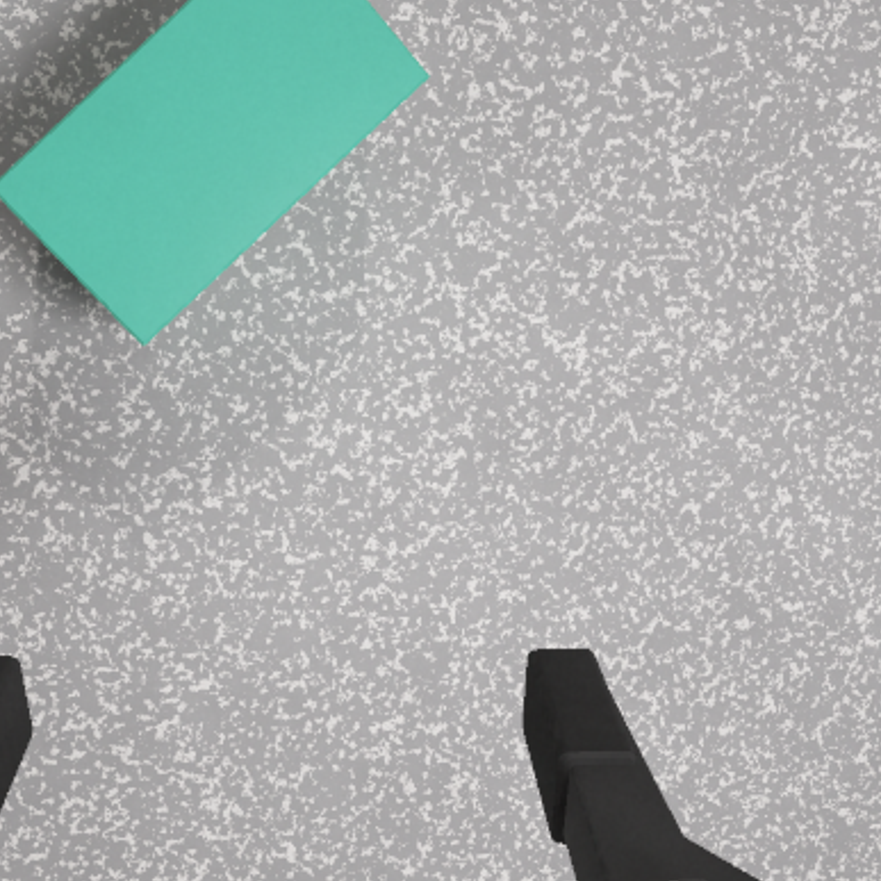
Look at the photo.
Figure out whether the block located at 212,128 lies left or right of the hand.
left
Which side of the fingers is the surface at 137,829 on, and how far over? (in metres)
0.060 m left
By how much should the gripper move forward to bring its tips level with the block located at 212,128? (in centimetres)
13.4 cm
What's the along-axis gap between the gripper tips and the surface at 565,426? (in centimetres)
20.6 cm
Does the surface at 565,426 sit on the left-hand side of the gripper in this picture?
nope
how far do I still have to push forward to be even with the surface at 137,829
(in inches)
5.7 in
